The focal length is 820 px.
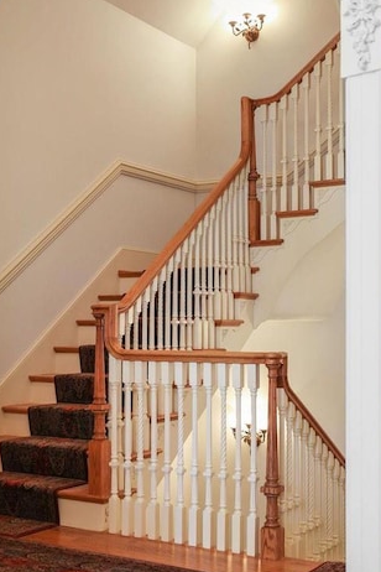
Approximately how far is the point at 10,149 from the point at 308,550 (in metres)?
3.29

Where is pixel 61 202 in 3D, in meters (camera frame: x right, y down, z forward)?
(-0.97, -0.62, 6.21)

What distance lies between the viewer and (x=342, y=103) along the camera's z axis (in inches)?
248

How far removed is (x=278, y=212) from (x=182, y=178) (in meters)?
1.70

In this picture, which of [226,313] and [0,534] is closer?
[0,534]

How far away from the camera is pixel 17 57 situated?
579 cm

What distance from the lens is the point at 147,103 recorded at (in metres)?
7.27

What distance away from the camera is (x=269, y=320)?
631 centimetres

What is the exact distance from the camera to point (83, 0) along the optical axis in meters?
6.48

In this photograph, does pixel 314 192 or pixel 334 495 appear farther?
pixel 314 192

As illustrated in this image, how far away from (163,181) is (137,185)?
406 mm

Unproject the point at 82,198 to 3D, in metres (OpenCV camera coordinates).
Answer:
(-0.83, -0.67, 6.36)

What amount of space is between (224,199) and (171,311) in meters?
1.22

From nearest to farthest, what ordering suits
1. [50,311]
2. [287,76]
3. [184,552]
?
[184,552], [50,311], [287,76]

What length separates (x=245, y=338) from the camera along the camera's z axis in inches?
244

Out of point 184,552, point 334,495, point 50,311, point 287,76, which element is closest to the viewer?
point 184,552

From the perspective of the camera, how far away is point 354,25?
2.20m

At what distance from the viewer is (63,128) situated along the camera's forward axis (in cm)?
624

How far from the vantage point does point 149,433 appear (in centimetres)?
470

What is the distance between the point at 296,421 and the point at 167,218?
3.59 m

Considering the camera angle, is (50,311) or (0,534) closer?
(0,534)

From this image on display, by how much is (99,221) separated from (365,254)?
4601 millimetres

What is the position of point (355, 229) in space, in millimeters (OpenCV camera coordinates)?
(441, -150, 2204)
